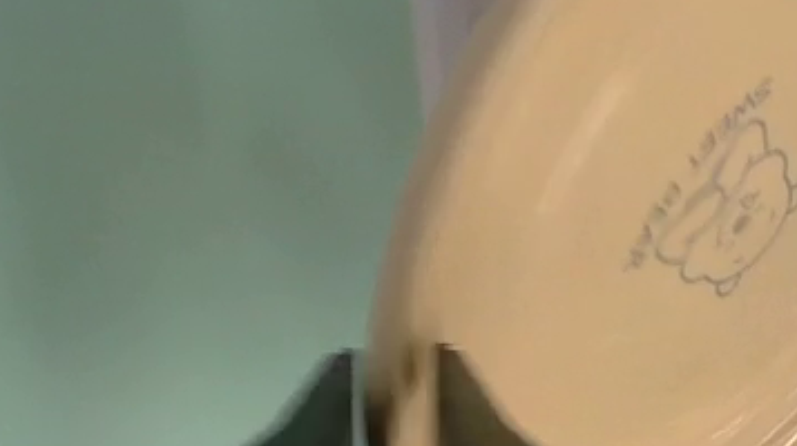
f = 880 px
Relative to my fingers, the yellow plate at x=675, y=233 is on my right.
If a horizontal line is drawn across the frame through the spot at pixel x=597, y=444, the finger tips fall above it.
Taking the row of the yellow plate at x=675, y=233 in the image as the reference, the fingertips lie below it.
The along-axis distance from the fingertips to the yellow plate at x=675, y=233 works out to 32 mm.
